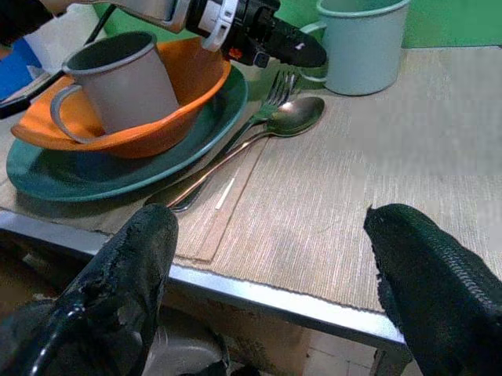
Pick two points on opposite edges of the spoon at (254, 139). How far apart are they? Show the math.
True span ~ 18.8 cm
Endpoints: (145, 201), (323, 101)
Span in the image = sqrt((323 - 145)**2 + (201 - 101)**2) = 204 px
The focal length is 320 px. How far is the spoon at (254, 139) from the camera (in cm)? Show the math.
Distance = focal length * true span / span in the image = 320 * 18.8 / 204 = 29.5 cm
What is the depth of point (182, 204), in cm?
24.4
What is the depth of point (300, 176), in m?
0.246
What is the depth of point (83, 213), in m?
0.260
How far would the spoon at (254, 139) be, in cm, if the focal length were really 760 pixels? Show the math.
Distance = focal length * true span / span in the image = 760 * 18.8 / 204 = 70.0 cm
